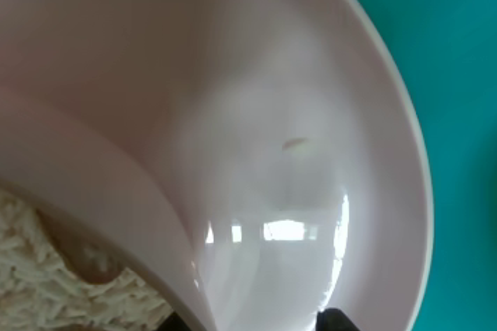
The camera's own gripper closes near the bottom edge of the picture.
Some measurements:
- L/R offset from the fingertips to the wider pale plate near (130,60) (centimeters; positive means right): -2.6
